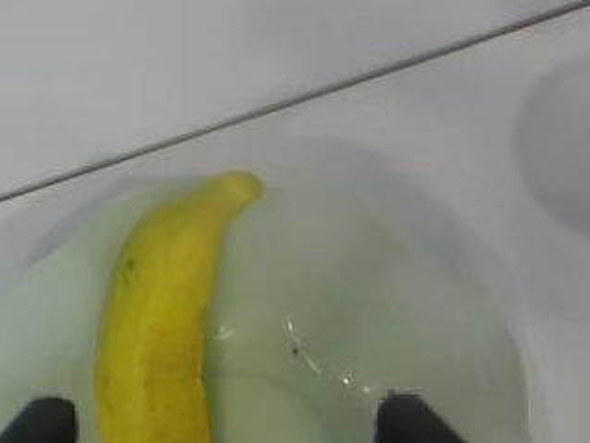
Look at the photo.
Query: What's the distance to the banana at 168,438 from the camera position in centimeters? Answer in a sentence.
Result: The banana at 168,438 lies at roughly 32.3 cm from the camera.
Query: Depth of the spot at pixel 315,159 from the viewer in centimeters? Answer in a sentence.
Result: The photo places the spot at pixel 315,159 at a depth of 39.3 cm.
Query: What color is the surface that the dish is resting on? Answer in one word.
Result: White
Query: Between the plate at 432,347 and the spot at pixel 466,105, what's closest to the camera? Answer in a sentence.
Result: Between the plate at 432,347 and the spot at pixel 466,105, the lens is nearest to the plate at 432,347.
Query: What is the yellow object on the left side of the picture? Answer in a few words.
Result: A banana
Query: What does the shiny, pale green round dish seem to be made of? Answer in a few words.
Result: Smooth plastic or glazed ceramic
